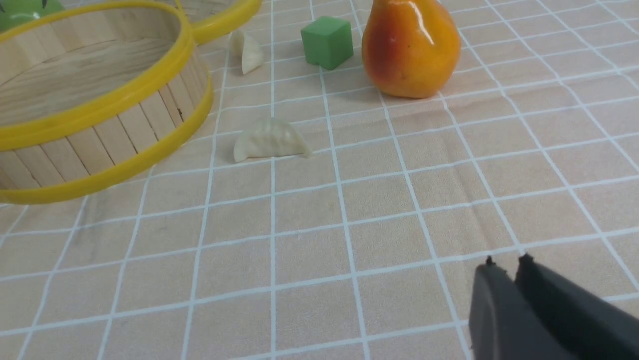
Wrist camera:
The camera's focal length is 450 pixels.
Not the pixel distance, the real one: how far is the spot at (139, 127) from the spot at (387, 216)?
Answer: around 20.2 centimeters
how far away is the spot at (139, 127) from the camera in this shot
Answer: around 34.9 centimeters
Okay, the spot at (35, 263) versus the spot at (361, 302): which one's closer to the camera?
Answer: the spot at (361, 302)
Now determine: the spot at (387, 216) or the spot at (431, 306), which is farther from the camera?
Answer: the spot at (387, 216)
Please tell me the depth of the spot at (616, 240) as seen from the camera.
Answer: around 25.8 centimeters
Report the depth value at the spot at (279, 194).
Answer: around 32.6 centimeters
